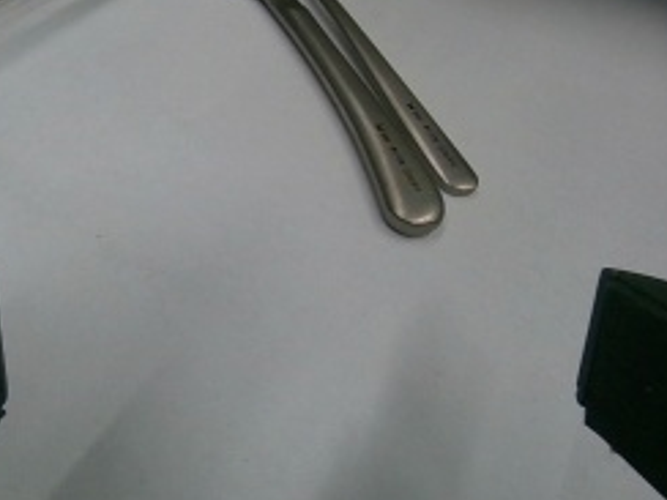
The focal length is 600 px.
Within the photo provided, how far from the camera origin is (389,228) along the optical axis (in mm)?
173

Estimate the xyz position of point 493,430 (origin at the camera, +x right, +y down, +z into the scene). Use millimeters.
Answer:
(35, 41, 141)

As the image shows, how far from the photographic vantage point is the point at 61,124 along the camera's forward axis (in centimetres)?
16.7

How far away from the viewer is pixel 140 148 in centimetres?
16.9

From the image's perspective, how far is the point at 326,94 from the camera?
0.677 feet

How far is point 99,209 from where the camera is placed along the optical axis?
151 millimetres

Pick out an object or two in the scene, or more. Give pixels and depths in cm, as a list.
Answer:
- fork handles (403, 148): 19.2 cm

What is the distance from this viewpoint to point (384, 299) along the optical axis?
0.514 feet

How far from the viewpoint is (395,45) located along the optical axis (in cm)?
23.7

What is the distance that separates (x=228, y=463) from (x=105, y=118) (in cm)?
11.0

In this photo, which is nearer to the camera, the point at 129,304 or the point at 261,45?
the point at 129,304

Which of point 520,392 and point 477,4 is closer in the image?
point 520,392

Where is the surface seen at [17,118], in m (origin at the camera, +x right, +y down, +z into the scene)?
(-0.093, -0.039, 0.163)

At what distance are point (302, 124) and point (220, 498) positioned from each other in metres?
0.12

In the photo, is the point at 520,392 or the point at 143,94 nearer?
the point at 520,392

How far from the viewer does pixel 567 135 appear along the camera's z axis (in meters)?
0.23

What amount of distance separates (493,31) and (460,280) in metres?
0.14

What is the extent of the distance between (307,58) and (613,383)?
160 mm
